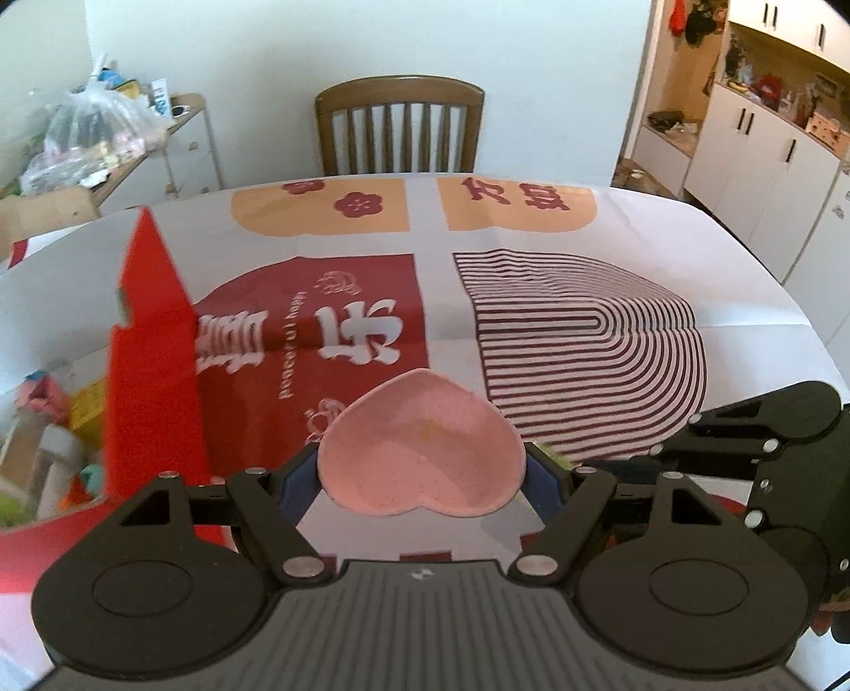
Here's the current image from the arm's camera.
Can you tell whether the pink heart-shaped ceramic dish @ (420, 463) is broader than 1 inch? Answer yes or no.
yes
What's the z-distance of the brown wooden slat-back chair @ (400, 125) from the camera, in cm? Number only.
96.7
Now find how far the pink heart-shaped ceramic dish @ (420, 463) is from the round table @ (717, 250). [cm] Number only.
51.2
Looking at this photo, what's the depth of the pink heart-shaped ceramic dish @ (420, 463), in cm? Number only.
14.3
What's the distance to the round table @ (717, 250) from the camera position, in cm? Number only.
41.1
